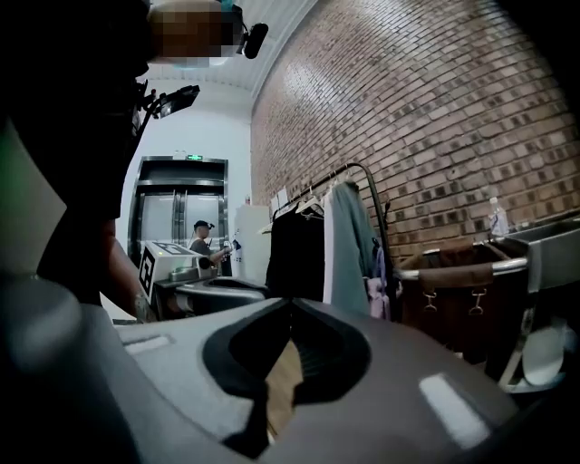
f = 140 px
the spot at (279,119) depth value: 5.6 ft.
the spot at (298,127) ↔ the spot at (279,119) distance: 2.3 ft.
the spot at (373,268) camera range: 1.6 ft.
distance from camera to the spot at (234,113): 9.8 ft.
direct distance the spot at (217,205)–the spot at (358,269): 9.9 ft.
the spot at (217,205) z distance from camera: 8.8 ft.
